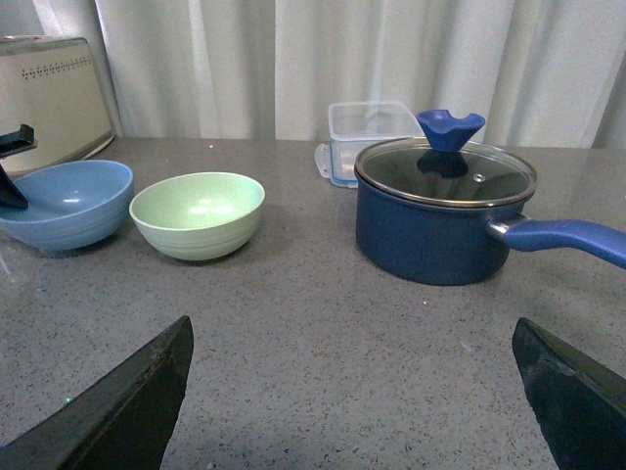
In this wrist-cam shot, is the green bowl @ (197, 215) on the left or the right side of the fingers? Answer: left
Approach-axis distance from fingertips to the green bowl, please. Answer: 12.7 in
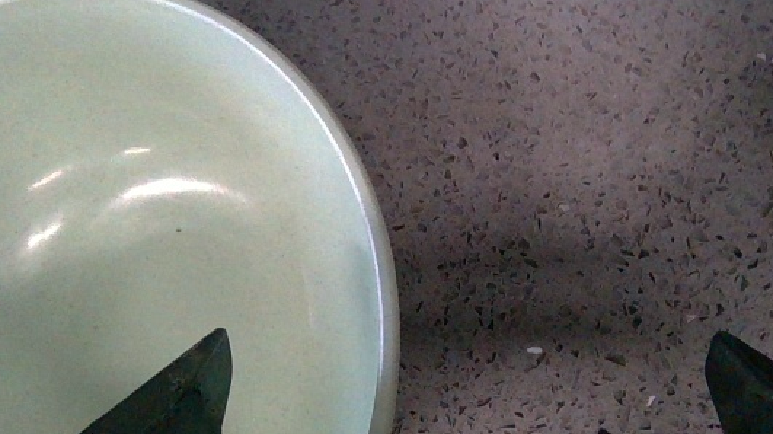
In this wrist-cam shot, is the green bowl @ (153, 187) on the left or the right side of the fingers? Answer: left
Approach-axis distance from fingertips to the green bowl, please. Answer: 2.2 in
